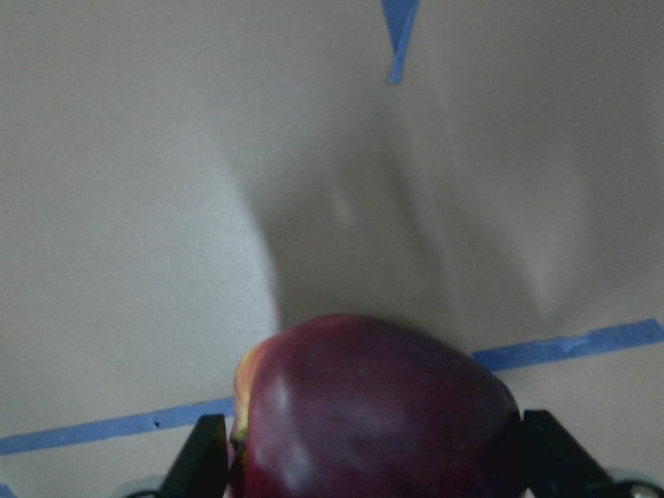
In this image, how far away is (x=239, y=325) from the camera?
17.4 centimetres

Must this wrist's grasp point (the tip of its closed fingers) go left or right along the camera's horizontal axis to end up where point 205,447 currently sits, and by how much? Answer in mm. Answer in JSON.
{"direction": "left", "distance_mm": 45}

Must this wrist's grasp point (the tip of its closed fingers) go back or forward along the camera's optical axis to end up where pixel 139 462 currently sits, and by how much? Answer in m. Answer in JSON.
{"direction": "forward", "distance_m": 0.051}

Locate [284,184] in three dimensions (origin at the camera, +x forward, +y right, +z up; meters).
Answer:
(0.149, -0.015, 0.020)

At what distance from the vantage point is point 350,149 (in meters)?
0.143

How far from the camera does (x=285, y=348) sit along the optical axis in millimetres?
159

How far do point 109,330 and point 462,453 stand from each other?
132mm

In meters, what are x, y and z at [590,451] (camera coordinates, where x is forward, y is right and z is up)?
(0.178, 0.095, -0.075)

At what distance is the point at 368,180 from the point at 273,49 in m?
0.046

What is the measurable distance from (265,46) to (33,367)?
0.159 metres

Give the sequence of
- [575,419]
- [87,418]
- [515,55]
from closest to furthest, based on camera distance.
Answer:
[515,55] → [575,419] → [87,418]

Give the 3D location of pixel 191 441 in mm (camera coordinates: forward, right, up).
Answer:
(128, -38, -51)

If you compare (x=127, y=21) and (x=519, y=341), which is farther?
(x=519, y=341)

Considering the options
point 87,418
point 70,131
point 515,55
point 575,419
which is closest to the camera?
point 515,55

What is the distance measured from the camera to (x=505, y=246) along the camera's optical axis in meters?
0.149

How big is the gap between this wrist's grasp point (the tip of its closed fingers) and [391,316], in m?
0.036

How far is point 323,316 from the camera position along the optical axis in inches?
6.56

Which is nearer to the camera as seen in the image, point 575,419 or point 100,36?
point 100,36

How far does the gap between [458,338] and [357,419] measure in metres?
0.046

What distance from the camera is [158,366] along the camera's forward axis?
18.6 cm

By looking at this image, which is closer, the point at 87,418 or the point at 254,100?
the point at 254,100

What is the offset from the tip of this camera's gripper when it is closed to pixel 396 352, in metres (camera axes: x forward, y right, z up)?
(-0.007, 0.008, 0.025)

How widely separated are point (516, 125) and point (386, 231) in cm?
4.8

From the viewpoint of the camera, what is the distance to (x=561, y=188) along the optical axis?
139 mm

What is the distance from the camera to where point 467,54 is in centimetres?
12.8

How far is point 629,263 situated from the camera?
0.479 ft

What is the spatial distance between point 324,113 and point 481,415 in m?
0.103
